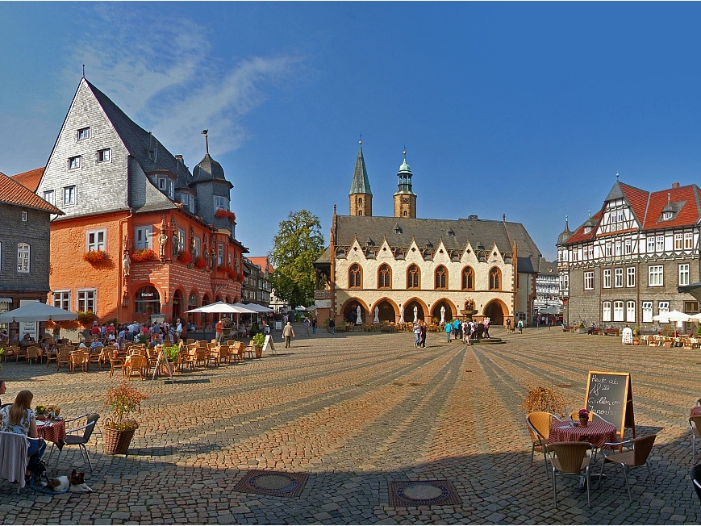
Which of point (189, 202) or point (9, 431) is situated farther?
point (189, 202)

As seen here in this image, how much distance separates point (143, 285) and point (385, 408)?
25351 millimetres

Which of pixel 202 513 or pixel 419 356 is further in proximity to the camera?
pixel 419 356

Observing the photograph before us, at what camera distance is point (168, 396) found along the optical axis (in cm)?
1564

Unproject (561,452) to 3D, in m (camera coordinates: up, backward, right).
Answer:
(-2.20, -7.50, 2.45)

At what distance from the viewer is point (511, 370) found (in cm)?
2238

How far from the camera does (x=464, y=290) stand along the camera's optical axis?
66252 mm

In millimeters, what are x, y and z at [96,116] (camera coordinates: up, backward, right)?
(8724, -38855, -15135)

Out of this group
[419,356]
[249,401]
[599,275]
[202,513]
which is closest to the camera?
[202,513]

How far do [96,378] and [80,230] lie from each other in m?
21.4

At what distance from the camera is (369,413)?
13.3 metres

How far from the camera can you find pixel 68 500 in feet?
24.9

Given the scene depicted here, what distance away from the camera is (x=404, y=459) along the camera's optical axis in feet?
31.0

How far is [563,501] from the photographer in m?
7.54

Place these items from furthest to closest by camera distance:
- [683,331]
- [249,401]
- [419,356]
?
[683,331]
[419,356]
[249,401]

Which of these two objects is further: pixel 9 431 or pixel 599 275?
pixel 599 275

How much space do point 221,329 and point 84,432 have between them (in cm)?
2683

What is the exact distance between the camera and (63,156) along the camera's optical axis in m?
40.1

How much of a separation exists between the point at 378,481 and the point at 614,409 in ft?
13.4

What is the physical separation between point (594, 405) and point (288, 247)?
5407cm

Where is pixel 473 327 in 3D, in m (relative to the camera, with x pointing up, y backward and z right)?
(-3.96, -39.51, 7.49)

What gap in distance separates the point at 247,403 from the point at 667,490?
894 centimetres

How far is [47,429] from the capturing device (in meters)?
8.79
